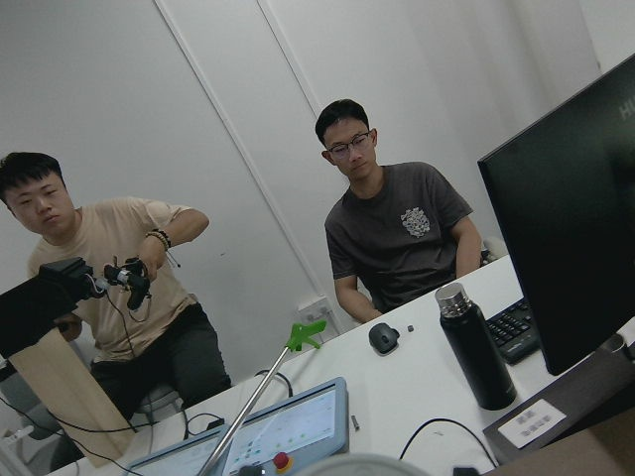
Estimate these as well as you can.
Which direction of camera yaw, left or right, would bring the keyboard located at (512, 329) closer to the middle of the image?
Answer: right
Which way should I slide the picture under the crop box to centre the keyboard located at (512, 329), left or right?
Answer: left
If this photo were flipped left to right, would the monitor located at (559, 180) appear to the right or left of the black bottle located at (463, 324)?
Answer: left
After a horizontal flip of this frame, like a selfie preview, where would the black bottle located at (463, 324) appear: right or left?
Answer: left
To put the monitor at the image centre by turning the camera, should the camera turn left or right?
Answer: right
